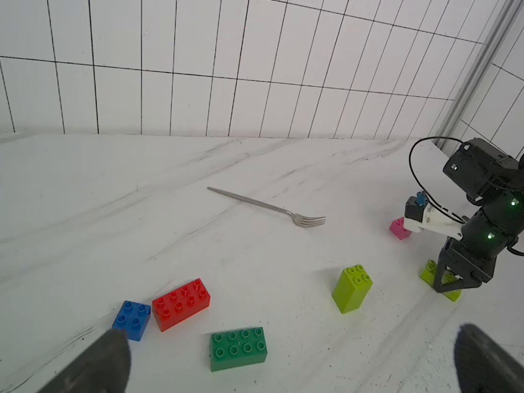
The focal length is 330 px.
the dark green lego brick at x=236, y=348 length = 63 mm
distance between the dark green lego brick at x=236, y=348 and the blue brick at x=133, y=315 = 123 mm
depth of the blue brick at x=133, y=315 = 373 mm
